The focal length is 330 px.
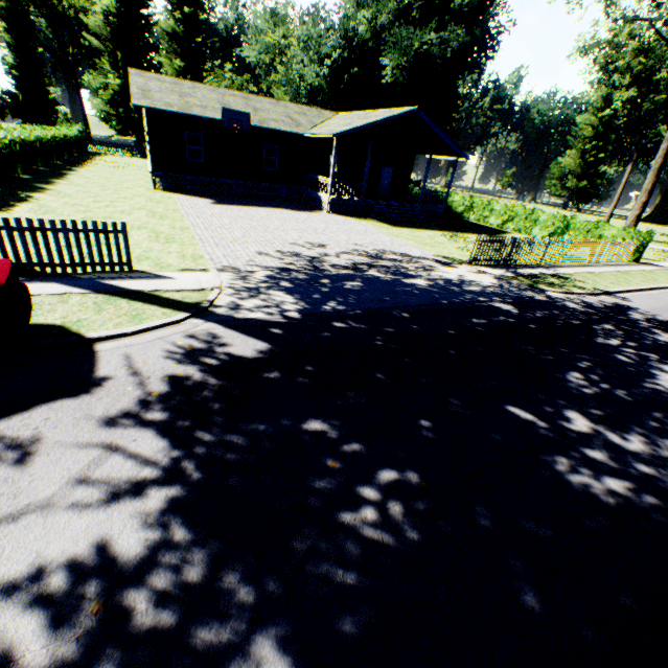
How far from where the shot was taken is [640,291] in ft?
47.1

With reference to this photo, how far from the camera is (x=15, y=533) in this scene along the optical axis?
9.69 feet

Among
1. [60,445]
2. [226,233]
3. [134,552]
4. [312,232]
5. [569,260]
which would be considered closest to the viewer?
[134,552]

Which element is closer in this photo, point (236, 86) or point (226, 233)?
point (226, 233)

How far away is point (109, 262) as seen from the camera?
825 centimetres

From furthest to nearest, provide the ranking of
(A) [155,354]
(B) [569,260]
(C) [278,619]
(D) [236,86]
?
(D) [236,86] → (B) [569,260] → (A) [155,354] → (C) [278,619]

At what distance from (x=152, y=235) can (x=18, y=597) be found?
1171 centimetres

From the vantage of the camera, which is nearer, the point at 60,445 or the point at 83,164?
the point at 60,445

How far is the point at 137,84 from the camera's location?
2036cm

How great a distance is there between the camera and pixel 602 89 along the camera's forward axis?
5987 centimetres

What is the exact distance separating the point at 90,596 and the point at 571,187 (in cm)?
8289

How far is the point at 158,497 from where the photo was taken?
3416 millimetres

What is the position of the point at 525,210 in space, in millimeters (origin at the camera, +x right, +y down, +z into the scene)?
(14083, -9111, 24713)

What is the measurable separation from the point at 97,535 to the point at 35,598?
1.72 ft

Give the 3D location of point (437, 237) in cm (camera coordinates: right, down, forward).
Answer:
(600, -561, 1949)

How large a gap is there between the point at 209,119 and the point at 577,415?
23266 millimetres

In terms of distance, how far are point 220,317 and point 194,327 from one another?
25.8 inches

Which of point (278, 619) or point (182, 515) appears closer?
point (278, 619)

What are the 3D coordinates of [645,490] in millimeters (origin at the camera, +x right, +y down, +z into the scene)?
(4050, 2040, 4371)

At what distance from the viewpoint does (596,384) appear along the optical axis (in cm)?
667

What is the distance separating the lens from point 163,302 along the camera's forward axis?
282 inches

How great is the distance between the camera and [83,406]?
4.39 metres

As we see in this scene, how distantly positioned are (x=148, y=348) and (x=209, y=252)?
6252 mm
